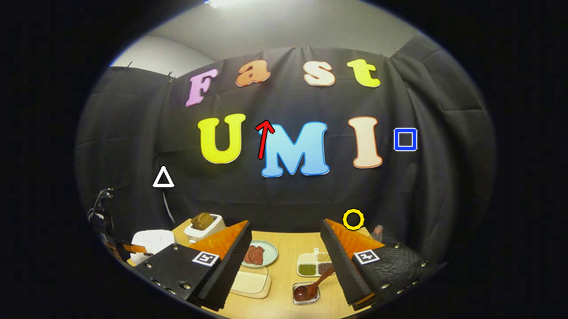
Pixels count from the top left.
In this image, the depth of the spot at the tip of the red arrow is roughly 70.6 cm.
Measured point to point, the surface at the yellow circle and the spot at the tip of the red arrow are 77.5 cm apart.
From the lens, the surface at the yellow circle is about 68.0 cm away.
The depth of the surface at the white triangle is 69.5 cm.
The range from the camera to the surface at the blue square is 59.3 cm.
